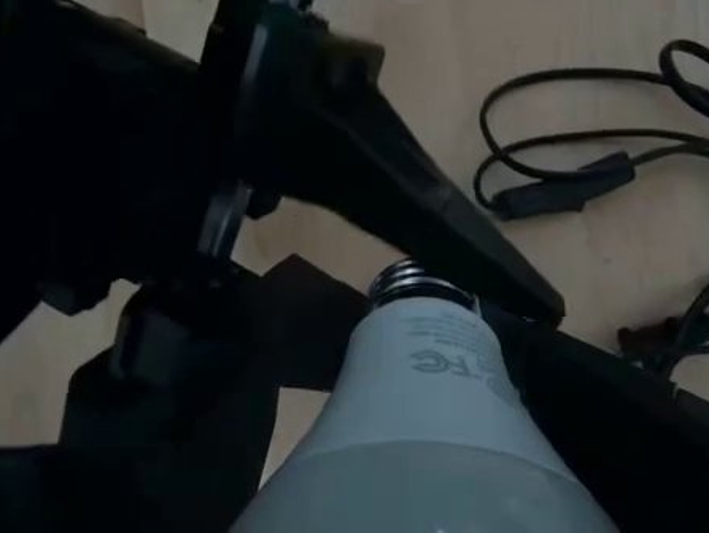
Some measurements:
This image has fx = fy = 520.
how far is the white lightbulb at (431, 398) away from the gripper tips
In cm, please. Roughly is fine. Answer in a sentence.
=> I estimate 4 cm.
